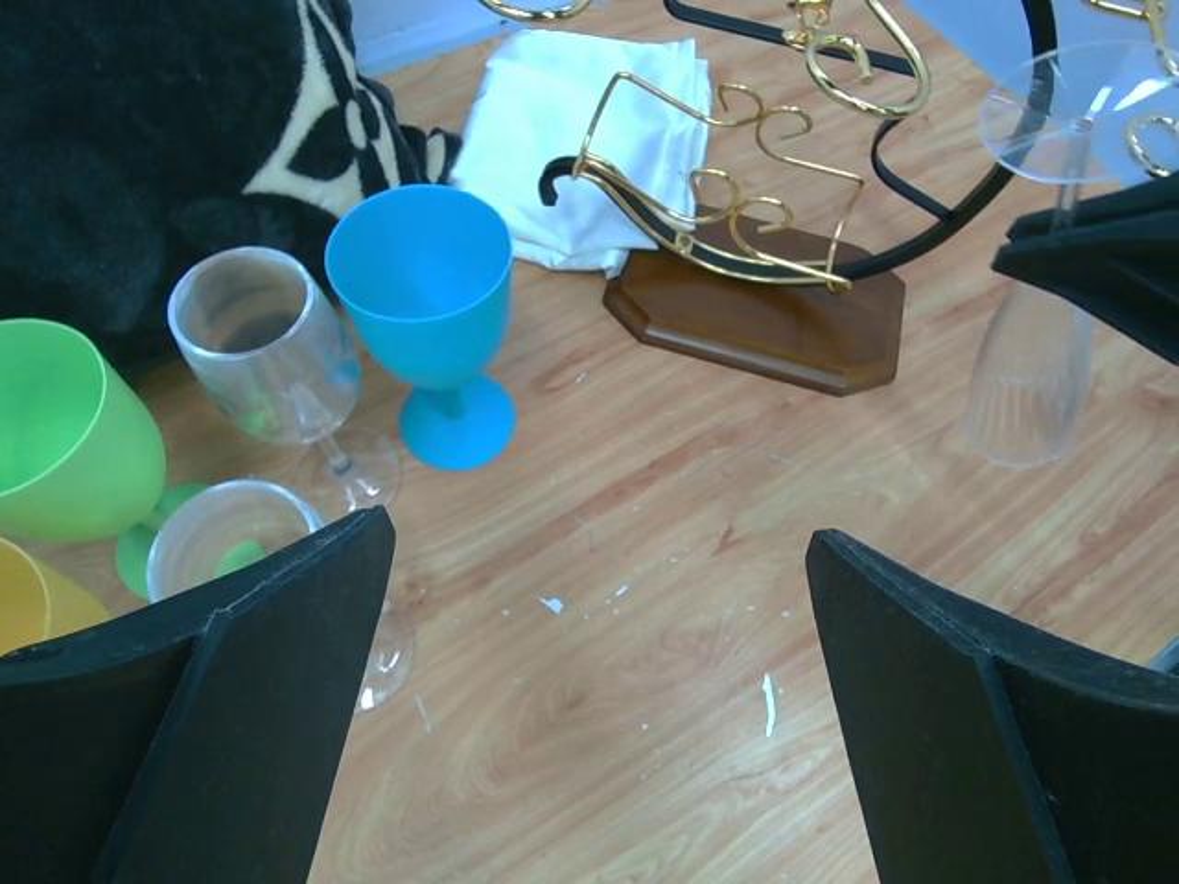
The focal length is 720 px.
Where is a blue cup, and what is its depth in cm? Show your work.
Pixel: (419, 258)
Endpoints: (357, 328), (506, 325)
Size in the image = sqrt((506 - 357)^2 + (328 - 325)^2) = 149 px
True size ≈ 7.1 cm
Distance = focal length * true size / size in the image = 720 * 7.1 / 149 = 34.3 cm
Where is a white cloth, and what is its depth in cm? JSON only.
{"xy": [546, 78], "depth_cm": 60.5}
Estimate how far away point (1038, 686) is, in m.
0.072
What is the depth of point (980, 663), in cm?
8.2
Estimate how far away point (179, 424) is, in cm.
46.3
